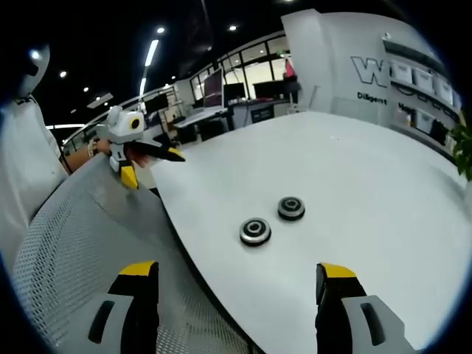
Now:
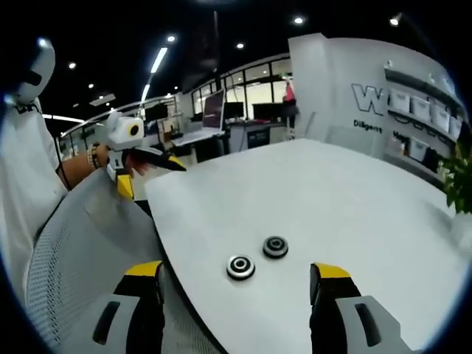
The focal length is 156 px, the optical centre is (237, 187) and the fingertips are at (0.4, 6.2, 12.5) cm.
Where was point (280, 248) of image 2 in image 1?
[296, 209]
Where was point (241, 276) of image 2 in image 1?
[256, 241]
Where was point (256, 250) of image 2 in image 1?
[270, 212]
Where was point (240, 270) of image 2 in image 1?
[254, 234]
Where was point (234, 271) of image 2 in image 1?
[248, 235]
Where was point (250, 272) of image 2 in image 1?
[265, 236]
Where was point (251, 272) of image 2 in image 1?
[266, 236]
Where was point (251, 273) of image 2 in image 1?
[266, 237]
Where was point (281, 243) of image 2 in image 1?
[297, 203]
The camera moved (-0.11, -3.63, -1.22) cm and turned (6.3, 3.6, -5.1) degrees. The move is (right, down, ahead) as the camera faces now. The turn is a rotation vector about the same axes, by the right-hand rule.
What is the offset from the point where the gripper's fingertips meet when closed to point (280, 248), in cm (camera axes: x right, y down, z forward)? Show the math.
Same point in image 1: (296, 209)
Lens distortion: too large to triangulate
Estimated depth ≈ 23.8 cm
Right of the camera ≈ 7.1 cm
Down from the camera ≈ 10.1 cm
Offset = (right, down, depth) - fingertips = (7.1, 10.1, 23.8) - (0.4, 6.2, 12.5) = (6.7, 3.9, 11.3) cm
Between the fingers? no
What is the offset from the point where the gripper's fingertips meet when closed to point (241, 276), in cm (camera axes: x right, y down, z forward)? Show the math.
Same point in image 1: (256, 241)
Lens distortion: too large to triangulate
Estimated depth ≈ 20.0 cm
Right of the camera ≈ 0.5 cm
Down from the camera ≈ 12.8 cm
Offset = (right, down, depth) - fingertips = (0.5, 12.8, 20.0) - (0.4, 6.2, 12.5) = (0.1, 6.6, 7.5) cm
Between the fingers? no
